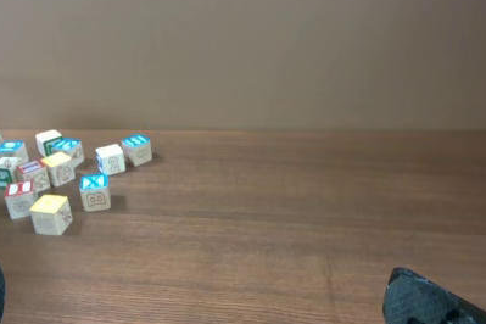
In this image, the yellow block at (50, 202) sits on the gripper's left.
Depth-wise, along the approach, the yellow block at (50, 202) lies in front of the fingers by 27.4 centimeters.
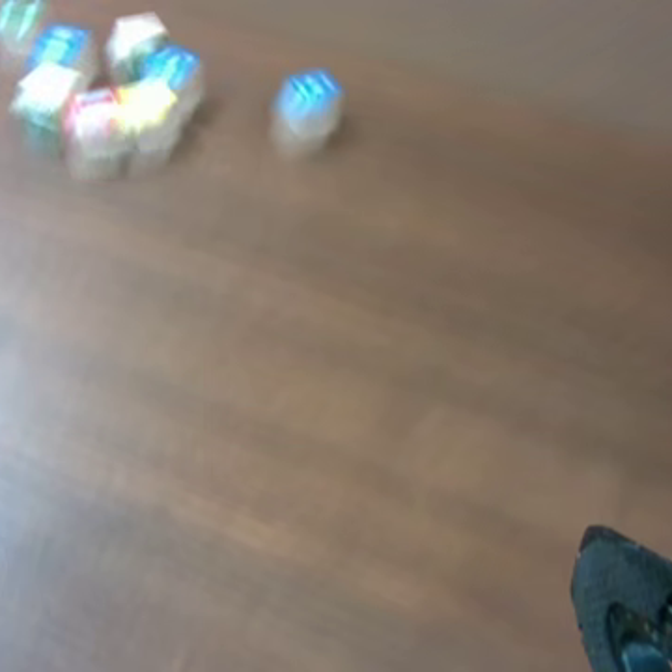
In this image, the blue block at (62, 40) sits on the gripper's left.
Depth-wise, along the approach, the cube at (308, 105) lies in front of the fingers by 34.6 centimeters.
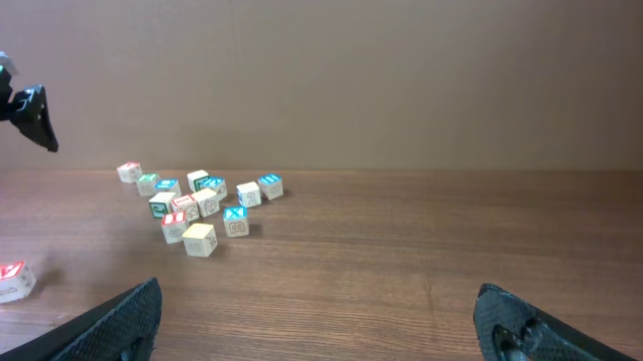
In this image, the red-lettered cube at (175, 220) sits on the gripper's left.
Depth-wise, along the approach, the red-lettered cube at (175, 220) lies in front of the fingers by 30.4 centimeters.
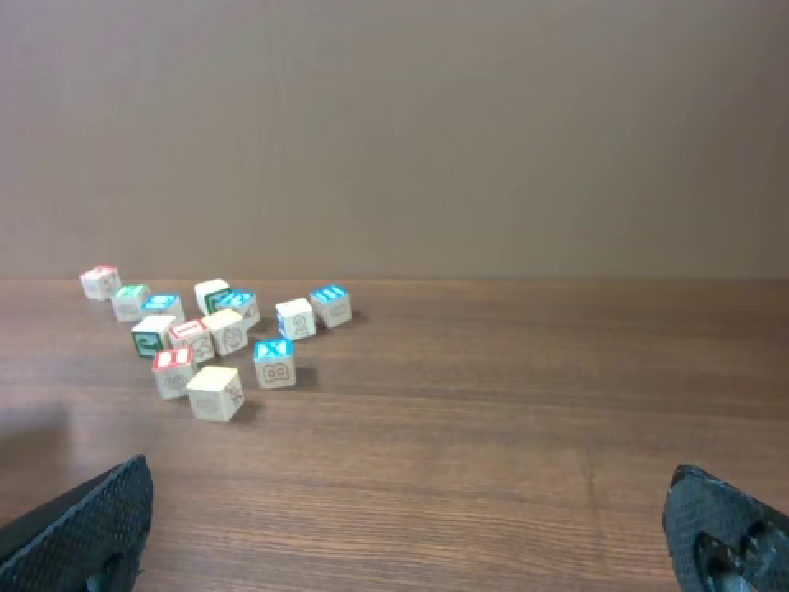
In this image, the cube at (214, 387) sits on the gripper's left.
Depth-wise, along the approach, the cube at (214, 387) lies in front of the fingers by 26.3 centimeters.
